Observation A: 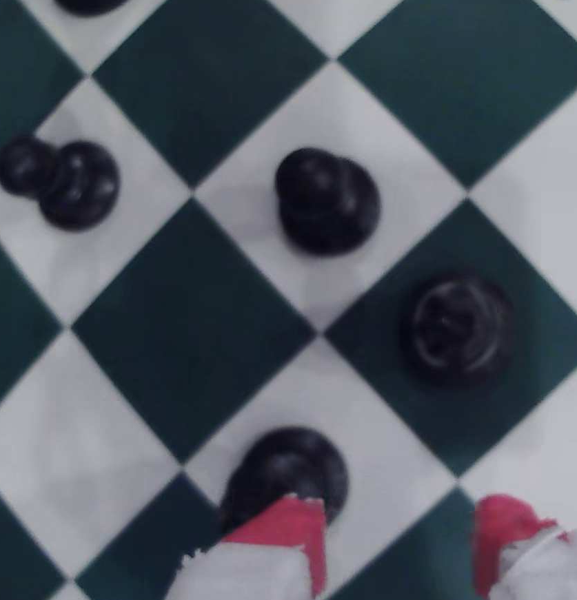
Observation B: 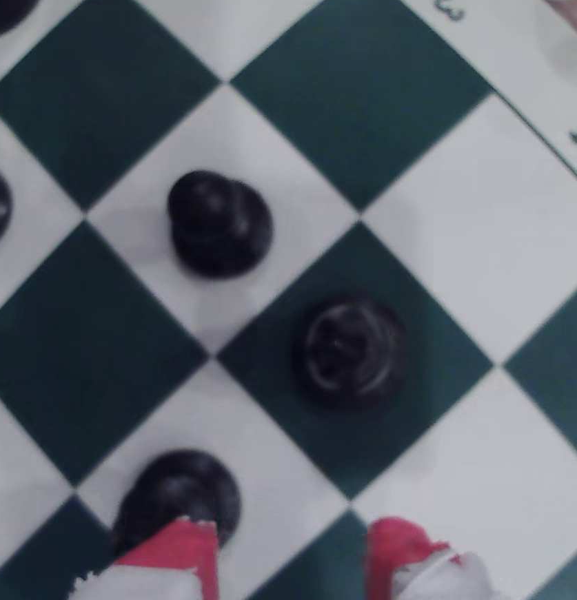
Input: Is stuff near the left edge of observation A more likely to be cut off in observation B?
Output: yes
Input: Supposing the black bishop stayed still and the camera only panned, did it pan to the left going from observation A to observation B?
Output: no
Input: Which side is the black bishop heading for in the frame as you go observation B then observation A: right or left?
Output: right
